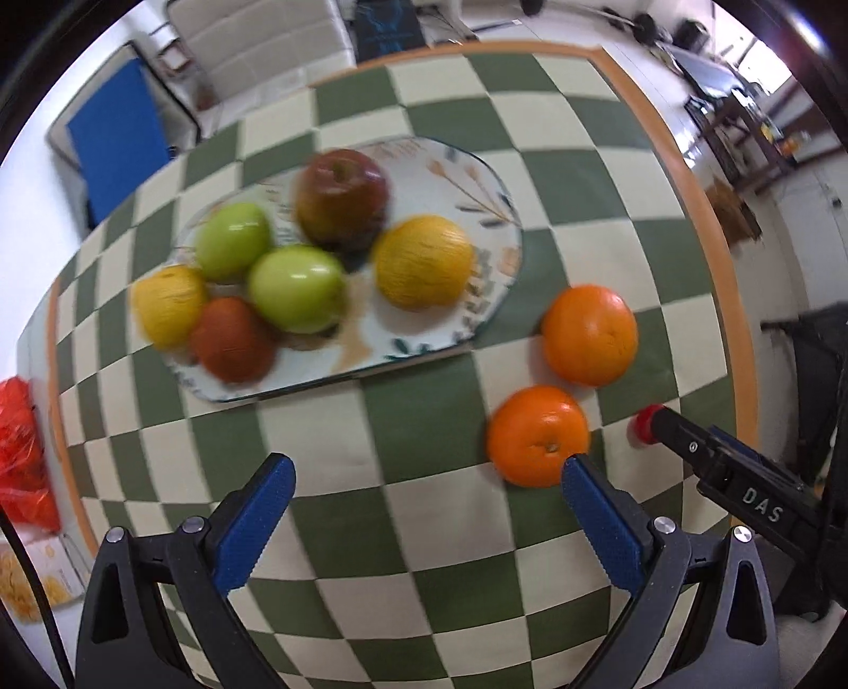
Input: Tell me the width of the yellow fruit at x=422, y=259 in the real world. Report lengths in inches.
Output: 2.1 inches
Input: Seen from the camera, which is farther off, the green fruit at x=233, y=238 or the floral plate at x=434, y=178?
Output: the floral plate
Input: Estimate how far from the lens the yellow fruit at x=422, y=259 is. Report lengths in inches.
Output: 6.2 inches
